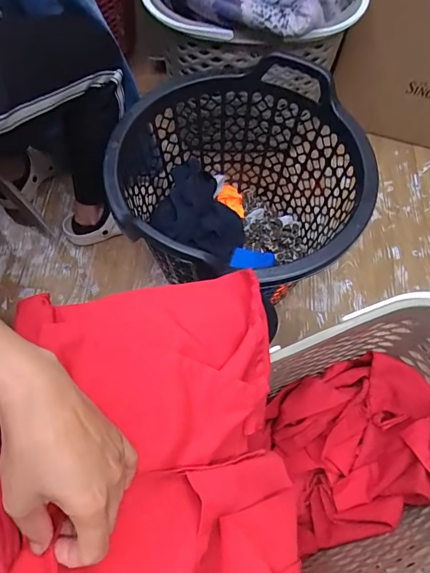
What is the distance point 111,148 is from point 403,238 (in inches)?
28.55

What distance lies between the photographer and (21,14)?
0.72 metres

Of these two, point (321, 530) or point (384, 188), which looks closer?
point (321, 530)

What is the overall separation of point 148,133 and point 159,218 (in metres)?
0.18

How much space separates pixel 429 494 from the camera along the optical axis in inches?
25.55

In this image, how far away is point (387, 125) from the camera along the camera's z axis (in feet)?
3.51

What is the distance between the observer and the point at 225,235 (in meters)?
0.88

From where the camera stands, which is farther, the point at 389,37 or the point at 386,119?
the point at 386,119

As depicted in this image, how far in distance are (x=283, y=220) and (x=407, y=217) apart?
0.33 meters

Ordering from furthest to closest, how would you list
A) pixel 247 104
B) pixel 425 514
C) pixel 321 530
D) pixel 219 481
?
pixel 247 104 → pixel 321 530 → pixel 425 514 → pixel 219 481

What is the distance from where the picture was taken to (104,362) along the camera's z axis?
414 mm

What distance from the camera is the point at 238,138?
894mm

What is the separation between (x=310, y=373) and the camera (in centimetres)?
72.1

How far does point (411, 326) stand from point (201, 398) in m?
0.35

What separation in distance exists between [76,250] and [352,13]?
78.9 centimetres

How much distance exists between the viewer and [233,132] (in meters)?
0.88

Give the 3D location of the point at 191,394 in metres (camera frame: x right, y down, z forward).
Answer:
(-0.025, 0.117, 0.439)

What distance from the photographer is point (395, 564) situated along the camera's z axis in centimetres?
54.8

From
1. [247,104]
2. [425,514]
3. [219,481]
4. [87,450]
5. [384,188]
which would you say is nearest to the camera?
[87,450]

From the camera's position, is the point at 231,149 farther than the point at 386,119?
No

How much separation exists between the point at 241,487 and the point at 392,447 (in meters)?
0.38

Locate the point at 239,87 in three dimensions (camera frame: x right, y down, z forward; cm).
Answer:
(4.7, -38.8, 78.7)

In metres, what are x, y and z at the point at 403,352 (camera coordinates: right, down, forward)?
(0.312, 0.108, 0.668)
